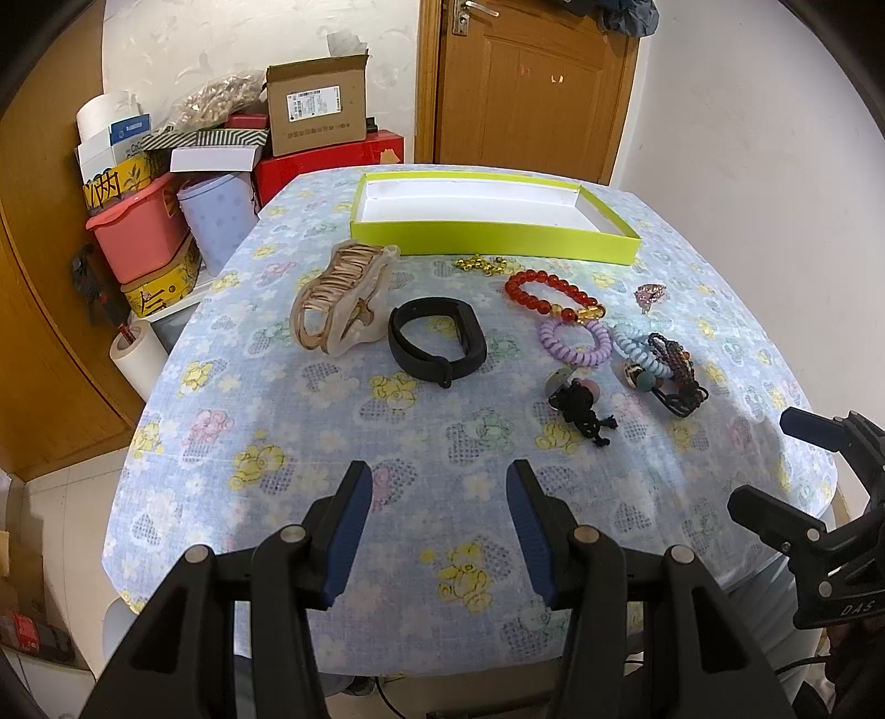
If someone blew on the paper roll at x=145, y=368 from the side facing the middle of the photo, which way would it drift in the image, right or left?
left

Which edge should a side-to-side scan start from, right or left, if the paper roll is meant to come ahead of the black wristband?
left

